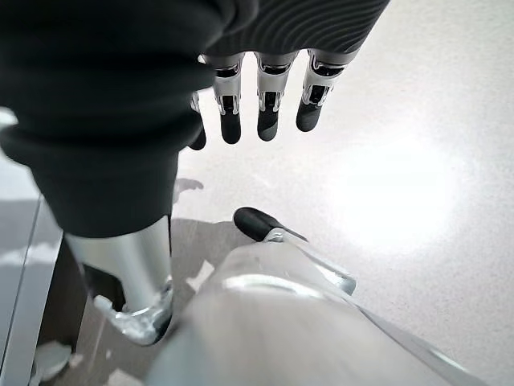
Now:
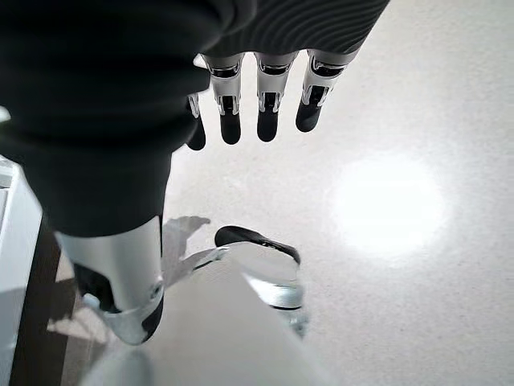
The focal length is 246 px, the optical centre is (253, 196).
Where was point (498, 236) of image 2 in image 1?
[495, 256]
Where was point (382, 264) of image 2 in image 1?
[383, 265]
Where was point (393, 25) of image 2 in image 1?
[446, 30]
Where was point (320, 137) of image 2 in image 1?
[349, 136]
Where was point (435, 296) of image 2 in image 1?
[425, 299]
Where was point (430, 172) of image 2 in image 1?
[447, 187]
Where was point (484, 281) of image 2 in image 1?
[472, 293]
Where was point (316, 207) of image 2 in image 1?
[332, 203]
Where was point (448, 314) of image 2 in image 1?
[433, 316]
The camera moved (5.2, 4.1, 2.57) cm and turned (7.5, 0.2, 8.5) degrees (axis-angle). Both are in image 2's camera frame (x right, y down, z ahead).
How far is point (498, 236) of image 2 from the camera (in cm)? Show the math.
In image 1: (495, 256)
Lens distortion: small
Corrected for the turn = (495, 256) rotated by (-7.5, -0.2, -8.5) degrees = (510, 253)
Shift in y = 253 − 236 = 17 px
Pixels from centre = 253 − 196 = 57 px
Depth = (focal length × move down − pixels from centre × move ahead) / shift = (246 × 4.1 − 57 × 2.57) / 17 = (1008.6 − 146.49) / 17 = 862.11 / 17 = 50.7 cm
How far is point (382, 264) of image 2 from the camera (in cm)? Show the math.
In image 1: (383, 265)
Lens distortion: small
Corrected for the turn = (383, 265) rotated by (-7.5, -0.2, -8.5) degrees = (399, 280)
Shift in x = 399 − 382 = 17 px
Pixels from centre = 399 − 253 = 146 px
Depth = (focal length × move right − pixels from centre × move ahead) / shift = (246 × 5.2 − 146 × 2.57) / 17 = (1279.2 − 375.22) / 17 = 903.98 / 17 = 53.2 cm
